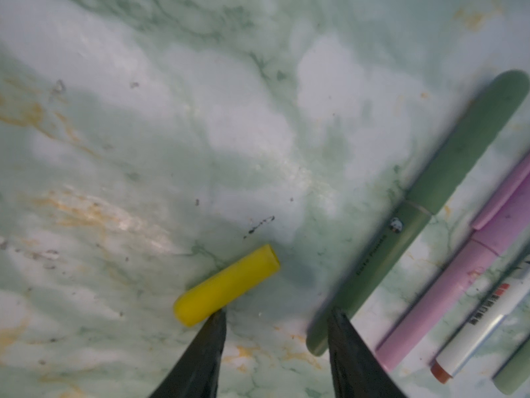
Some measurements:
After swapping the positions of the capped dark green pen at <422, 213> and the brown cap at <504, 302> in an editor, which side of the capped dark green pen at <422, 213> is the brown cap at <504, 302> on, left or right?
Left

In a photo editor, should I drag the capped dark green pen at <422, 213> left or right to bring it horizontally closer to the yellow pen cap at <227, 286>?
Left

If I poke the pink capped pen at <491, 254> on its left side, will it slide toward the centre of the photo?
No

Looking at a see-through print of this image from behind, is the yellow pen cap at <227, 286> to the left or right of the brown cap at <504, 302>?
Right

